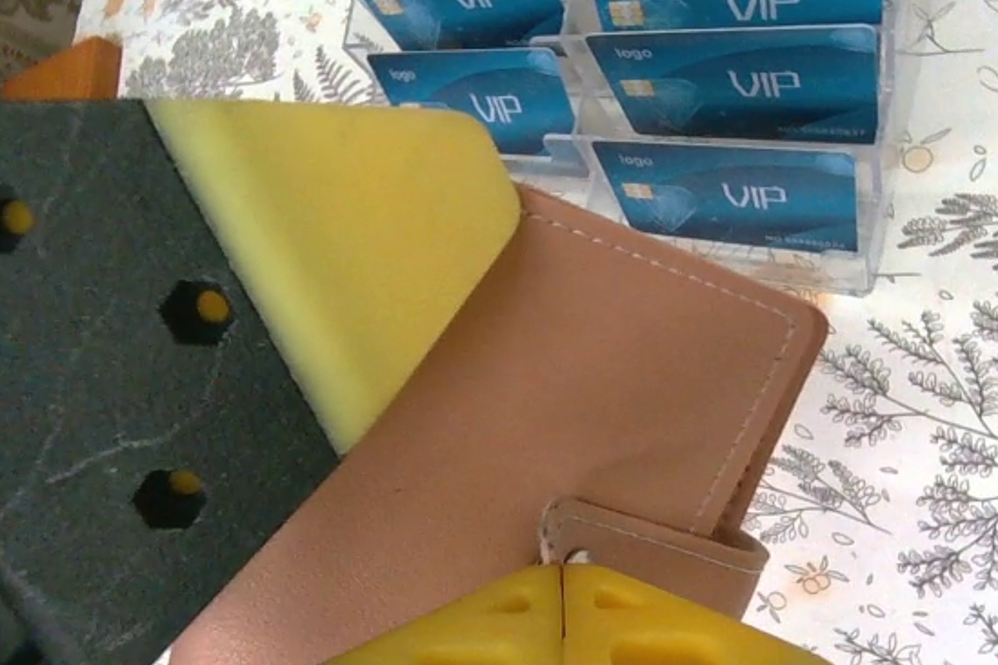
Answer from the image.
Input: Does the credit card near (760, 84) lie closer than 10 inches to the tips of the claw? True or false?
Output: True
Input: Is the robot's tool lined up with the brown cover near (611, 384), allowing 0.44 inches of error? True or false?
Output: False
Input: In this picture, how far from the camera is the brown cover near (611, 384)?
Output: The brown cover near (611, 384) has a depth from the camera of 3.6 inches.
